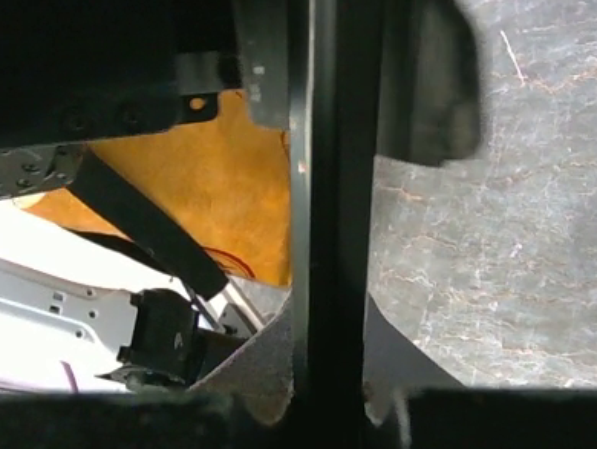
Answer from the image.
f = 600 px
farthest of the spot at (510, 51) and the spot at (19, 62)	the spot at (510, 51)
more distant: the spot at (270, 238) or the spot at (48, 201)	the spot at (270, 238)
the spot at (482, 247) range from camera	40.9 cm
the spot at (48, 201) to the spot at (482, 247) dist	31.1 cm
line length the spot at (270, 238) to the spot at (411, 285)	14.4 cm
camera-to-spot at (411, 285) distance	45.8 cm
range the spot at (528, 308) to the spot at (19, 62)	32.6 cm
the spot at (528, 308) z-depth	36.2 cm
